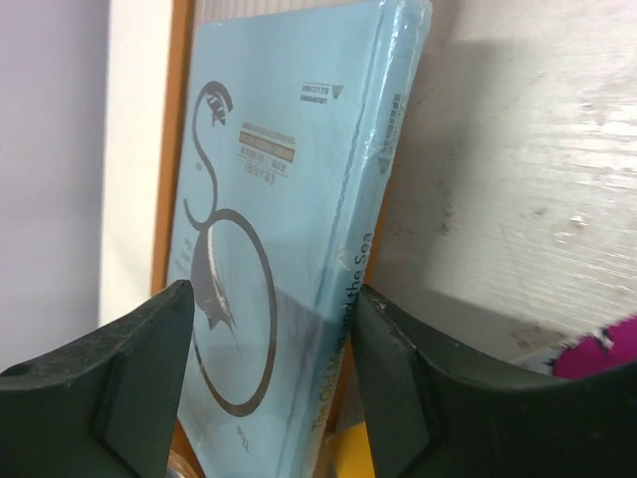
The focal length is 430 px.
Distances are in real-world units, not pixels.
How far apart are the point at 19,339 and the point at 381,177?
54.5 centimetres

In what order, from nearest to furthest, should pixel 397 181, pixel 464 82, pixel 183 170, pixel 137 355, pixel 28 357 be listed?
pixel 137 355 < pixel 464 82 < pixel 397 181 < pixel 183 170 < pixel 28 357

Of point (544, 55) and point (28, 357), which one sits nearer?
point (544, 55)

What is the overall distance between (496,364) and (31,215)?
0.533 meters

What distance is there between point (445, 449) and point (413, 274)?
9.9cm

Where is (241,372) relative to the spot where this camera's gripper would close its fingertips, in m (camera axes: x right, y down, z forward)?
(-0.015, 0.038, 0.030)

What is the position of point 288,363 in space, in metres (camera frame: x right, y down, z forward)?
(-0.011, 0.044, 0.151)

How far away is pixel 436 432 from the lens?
0.073 m

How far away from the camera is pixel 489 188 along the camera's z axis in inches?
5.62

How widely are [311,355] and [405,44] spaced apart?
97 mm

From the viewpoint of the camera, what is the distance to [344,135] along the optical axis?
13.2 cm

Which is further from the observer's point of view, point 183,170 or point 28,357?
point 28,357

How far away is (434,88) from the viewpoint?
6.13 inches

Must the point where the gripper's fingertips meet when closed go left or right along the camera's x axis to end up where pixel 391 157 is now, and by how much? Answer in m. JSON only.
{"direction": "right", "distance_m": 0.038}

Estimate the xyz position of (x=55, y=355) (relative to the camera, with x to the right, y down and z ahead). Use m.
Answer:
(-0.052, 0.023, 0.080)

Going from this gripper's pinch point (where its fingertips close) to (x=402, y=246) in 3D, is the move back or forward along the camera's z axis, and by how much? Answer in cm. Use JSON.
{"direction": "forward", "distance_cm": 2.1}

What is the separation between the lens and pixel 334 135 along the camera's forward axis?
13.6 cm

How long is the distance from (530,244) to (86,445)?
125mm

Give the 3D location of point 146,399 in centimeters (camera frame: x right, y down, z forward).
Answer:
(-3.9, 3.7, 9.5)

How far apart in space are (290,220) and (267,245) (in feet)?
0.058

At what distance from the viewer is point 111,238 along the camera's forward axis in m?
0.456

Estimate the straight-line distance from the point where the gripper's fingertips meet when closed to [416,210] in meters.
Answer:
0.062

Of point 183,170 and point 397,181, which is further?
point 183,170

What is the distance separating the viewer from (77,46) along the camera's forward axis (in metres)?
0.456

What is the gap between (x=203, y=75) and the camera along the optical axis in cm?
21.0

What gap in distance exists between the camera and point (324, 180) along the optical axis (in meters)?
0.139

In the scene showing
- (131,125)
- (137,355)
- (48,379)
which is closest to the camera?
(48,379)
